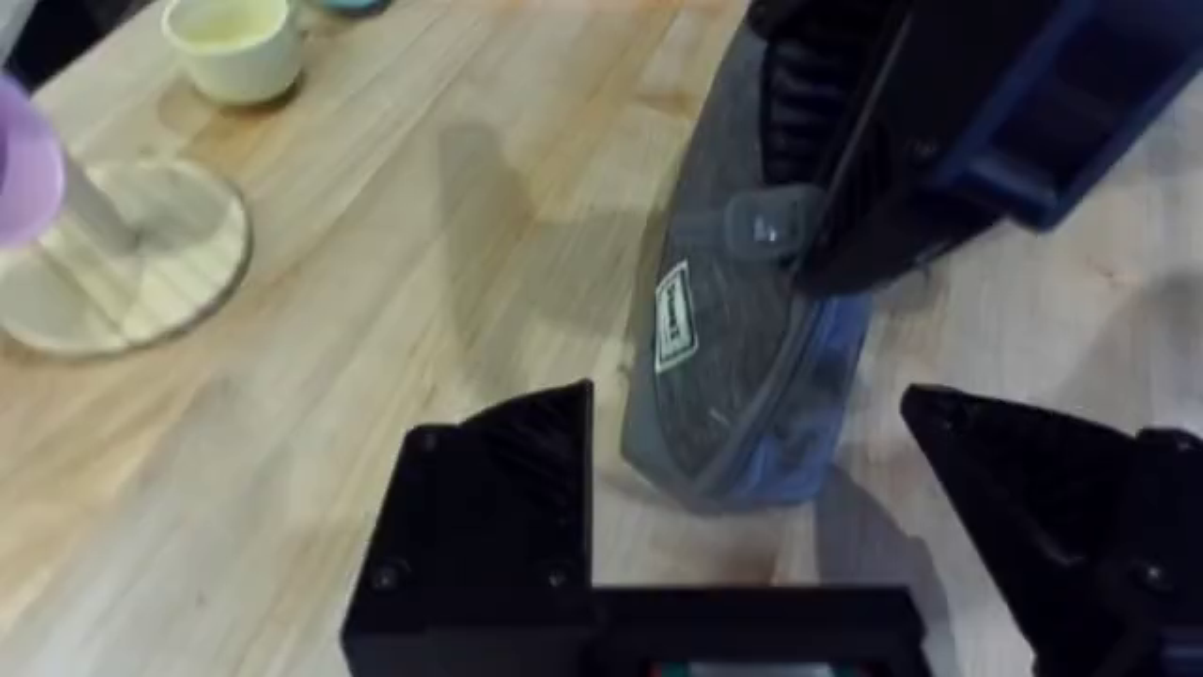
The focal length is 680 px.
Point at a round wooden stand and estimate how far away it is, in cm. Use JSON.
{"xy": [113, 245], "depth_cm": 28.1}
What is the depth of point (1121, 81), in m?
0.107
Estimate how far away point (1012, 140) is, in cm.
11.6
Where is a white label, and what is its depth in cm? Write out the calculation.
Location: (671, 314)
Endpoints: (675, 266), (675, 365)
Size in pixels = 365 − 266 = 99 px
Actual size ≈ 3.5 cm
Depth = focal length × actual size / size in pixels = 680 × 3.5 / 99 = 24.0 cm
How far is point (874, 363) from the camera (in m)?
0.297
